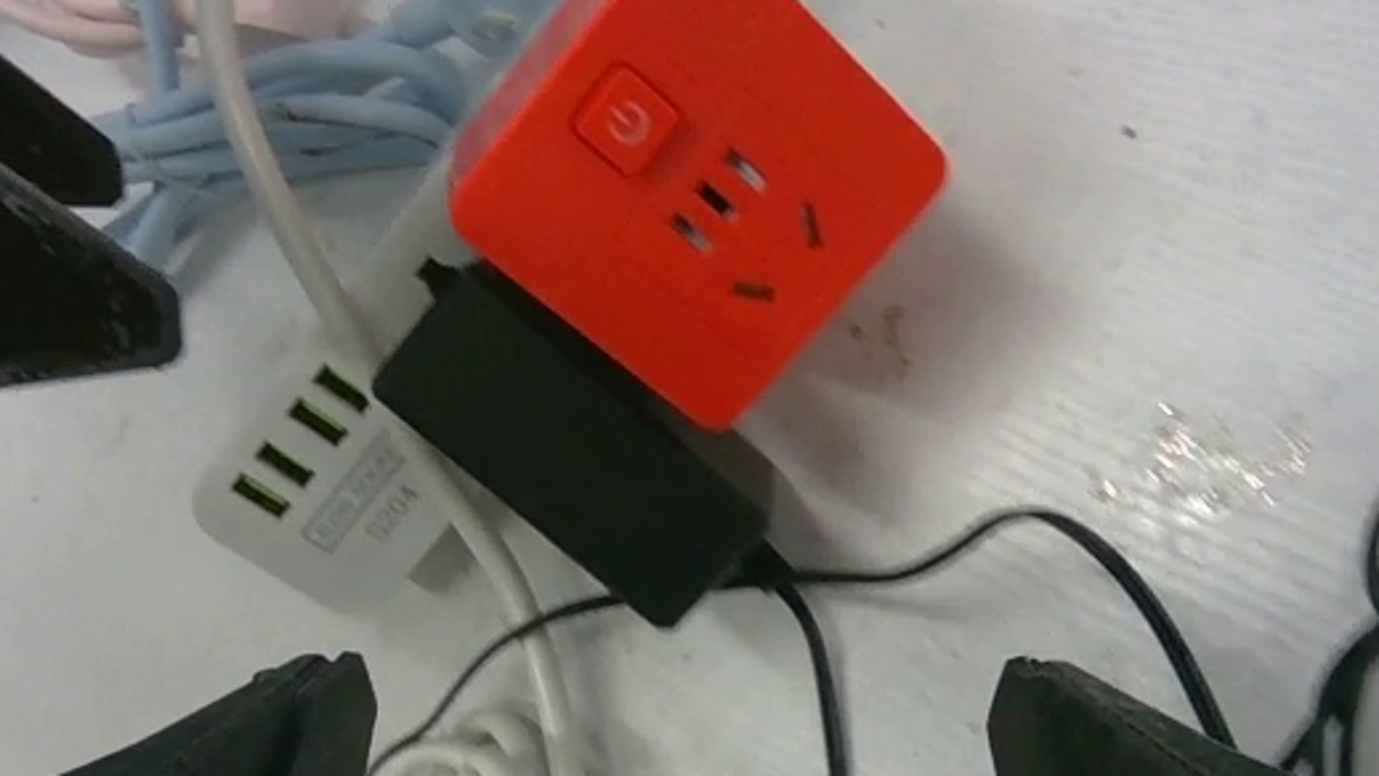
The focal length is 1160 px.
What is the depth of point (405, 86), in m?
0.286
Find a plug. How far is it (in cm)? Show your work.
Location: (697, 168)
Endpoints: (560, 315), (815, 19)
Apparent size = sqrt((815 - 560)^2 + (315 - 19)^2) = 391 px
Actual size ≈ 5.8 cm
Depth = focal length * actual size / apparent size = 1160 * 5.8 / 391 = 17.2 cm
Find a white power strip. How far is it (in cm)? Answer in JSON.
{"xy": [314, 506], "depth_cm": 25.4}
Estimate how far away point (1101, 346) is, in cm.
22.2
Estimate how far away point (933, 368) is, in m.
0.236
